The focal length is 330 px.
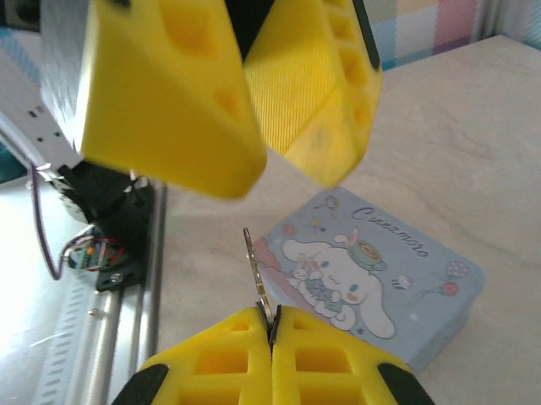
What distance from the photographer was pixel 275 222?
1.493 ft

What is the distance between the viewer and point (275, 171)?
0.531m

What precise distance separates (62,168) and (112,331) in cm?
20.0

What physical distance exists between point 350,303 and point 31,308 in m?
0.438

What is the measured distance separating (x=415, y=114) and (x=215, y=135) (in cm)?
56.8

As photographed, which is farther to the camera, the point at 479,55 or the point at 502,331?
the point at 479,55

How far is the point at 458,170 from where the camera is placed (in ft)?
1.439

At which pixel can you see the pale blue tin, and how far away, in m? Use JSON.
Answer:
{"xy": [376, 283], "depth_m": 0.275}

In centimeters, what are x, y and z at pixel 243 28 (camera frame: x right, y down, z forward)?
(-0.8, -5.9, 11.2)

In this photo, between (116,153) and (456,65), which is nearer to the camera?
(116,153)

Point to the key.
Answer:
(256,274)

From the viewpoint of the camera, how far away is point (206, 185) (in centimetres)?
6.8

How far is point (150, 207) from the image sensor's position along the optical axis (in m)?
0.532

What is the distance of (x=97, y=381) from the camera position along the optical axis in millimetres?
352

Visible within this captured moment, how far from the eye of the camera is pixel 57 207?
0.616m

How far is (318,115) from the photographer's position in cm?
9.2

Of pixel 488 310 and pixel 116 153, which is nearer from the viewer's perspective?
pixel 116 153

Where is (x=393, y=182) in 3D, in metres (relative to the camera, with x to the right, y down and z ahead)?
(0.173, -0.029, 0.453)

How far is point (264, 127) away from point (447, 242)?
0.335 metres
